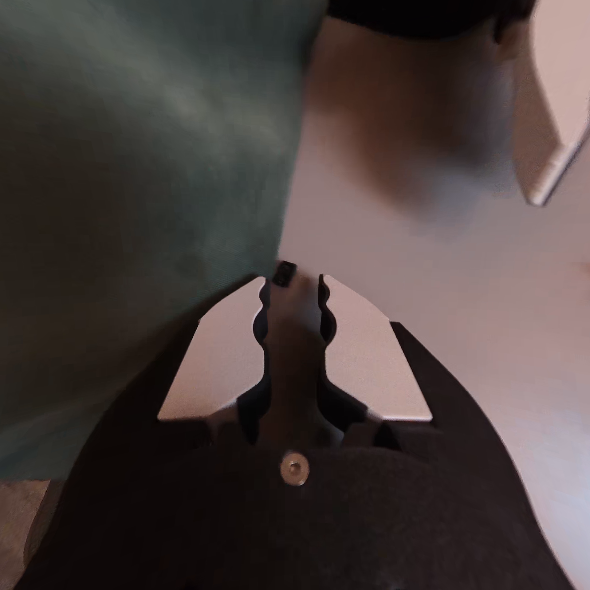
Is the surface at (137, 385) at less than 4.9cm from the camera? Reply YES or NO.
NO
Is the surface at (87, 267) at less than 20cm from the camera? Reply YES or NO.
YES
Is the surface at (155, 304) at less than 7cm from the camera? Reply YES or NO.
NO
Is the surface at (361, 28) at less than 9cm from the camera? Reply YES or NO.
NO
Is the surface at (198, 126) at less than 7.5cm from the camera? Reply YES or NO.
NO
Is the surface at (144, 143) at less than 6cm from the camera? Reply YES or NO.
NO
